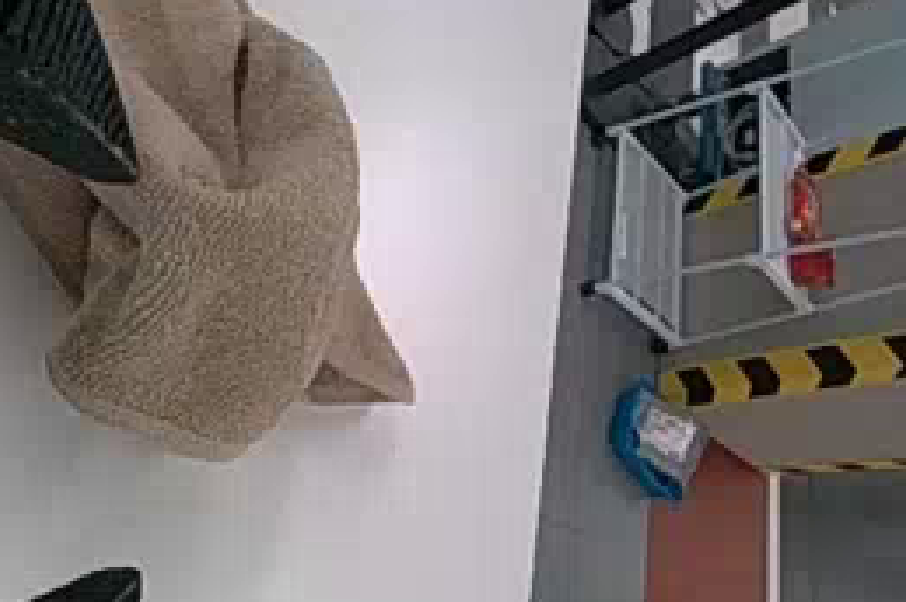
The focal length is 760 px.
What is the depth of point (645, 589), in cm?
209.3
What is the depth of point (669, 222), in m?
2.385
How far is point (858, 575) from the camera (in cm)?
343.5
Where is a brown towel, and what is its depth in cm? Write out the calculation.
Location: (225, 327)
Edge pixels: (36, 243), (353, 144)
Apparent span = √((353 − 36)² + (243 − 144)²) = 332 px
Actual span ≈ 12.5 cm
Depth = focal length × actual span / apparent span = 760 × 12.5 / 332 = 28.6 cm
